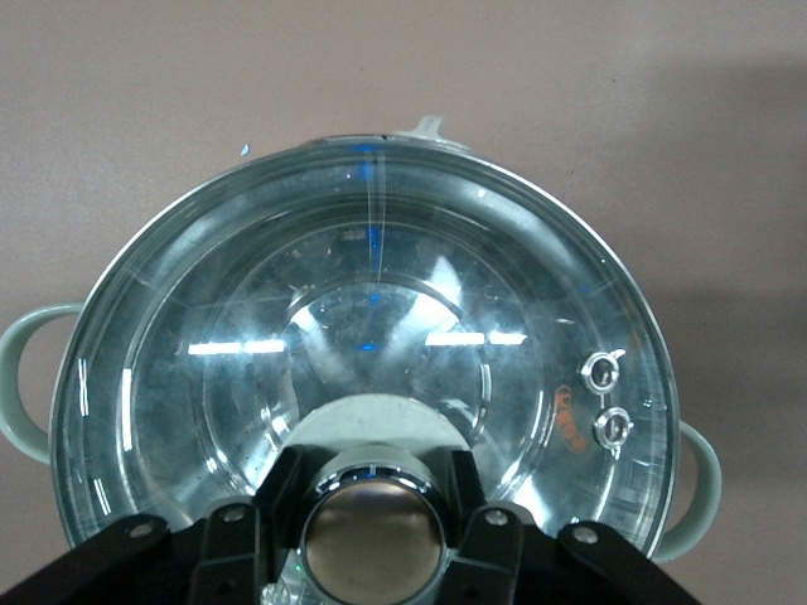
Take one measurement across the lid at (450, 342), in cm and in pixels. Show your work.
Real size ≈ 22.7 cm
Endpoints: (73, 337), (663, 346)
Size in pixels = √((663 − 73)² + (346 − 337)²) = 590 px
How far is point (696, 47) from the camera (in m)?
0.306
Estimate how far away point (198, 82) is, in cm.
30.1
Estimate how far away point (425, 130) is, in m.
0.306
